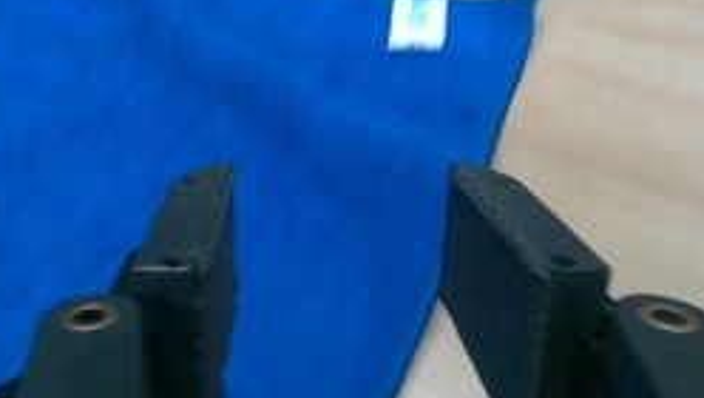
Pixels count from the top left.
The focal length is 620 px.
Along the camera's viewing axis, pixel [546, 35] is 9.5 in out.
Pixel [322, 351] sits 6.7 in from the camera.
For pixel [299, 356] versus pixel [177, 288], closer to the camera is pixel [177, 288].
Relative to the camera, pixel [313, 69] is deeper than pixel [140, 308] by 6.4 in.
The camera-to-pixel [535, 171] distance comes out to 8.1 in.
